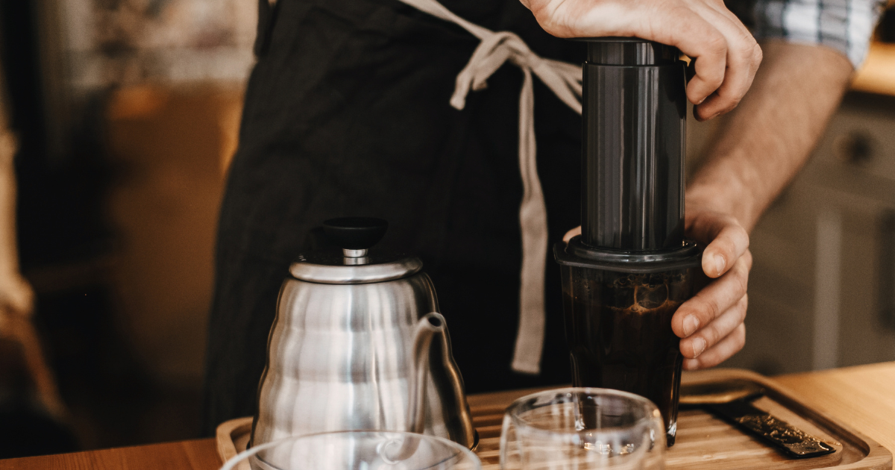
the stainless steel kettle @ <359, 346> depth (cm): 91.9
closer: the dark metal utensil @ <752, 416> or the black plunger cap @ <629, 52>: black plunger cap
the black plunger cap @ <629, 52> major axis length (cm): 6.6
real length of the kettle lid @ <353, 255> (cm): 9.5
